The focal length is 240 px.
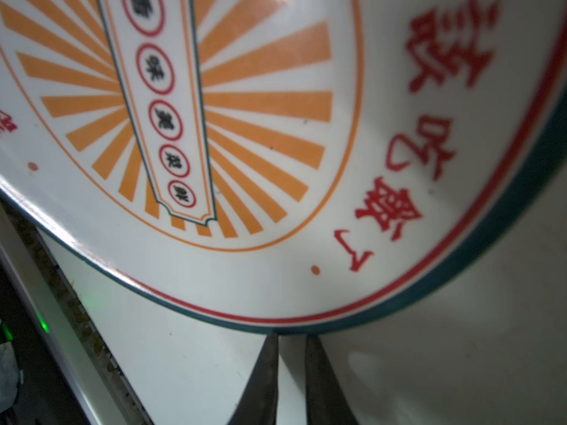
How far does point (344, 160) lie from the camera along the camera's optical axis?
0.217ft

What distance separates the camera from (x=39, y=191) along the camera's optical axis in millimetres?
112

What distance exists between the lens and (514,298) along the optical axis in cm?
7.4

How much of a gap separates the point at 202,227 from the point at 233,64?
0.189 feet

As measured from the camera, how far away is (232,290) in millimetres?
100

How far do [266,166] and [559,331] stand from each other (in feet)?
0.34

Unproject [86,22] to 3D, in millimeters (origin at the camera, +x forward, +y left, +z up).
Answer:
(72, 58, 53)

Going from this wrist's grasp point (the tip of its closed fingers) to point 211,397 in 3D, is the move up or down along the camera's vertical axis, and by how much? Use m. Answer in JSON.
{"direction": "down", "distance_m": 0.033}

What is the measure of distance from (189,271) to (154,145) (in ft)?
0.17

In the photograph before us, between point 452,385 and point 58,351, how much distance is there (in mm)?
207

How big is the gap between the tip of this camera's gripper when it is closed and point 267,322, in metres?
0.01

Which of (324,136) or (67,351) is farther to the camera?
(67,351)

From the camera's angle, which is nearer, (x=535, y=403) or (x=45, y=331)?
(x=535, y=403)

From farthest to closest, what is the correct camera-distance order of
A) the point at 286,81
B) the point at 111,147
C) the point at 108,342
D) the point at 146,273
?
the point at 108,342 → the point at 146,273 → the point at 111,147 → the point at 286,81

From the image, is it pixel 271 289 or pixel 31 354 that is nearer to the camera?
pixel 271 289

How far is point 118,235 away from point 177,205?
40 mm

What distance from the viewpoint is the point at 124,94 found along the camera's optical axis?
8.1 cm

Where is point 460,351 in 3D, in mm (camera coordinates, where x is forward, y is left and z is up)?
(80, -61, -45)

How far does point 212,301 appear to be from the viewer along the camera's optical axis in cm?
10.5

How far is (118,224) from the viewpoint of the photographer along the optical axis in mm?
111

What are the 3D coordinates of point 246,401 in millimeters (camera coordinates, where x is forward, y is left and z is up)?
(64, 10, -47)

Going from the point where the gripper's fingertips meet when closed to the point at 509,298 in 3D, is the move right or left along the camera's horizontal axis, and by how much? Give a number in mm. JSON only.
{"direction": "right", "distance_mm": 71}

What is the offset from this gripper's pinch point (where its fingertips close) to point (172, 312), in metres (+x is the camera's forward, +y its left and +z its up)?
(0.022, 0.056, 0.004)

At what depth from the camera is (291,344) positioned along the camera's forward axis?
98 millimetres

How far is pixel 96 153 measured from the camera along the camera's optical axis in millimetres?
96

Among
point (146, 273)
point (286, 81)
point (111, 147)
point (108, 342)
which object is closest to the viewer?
point (286, 81)
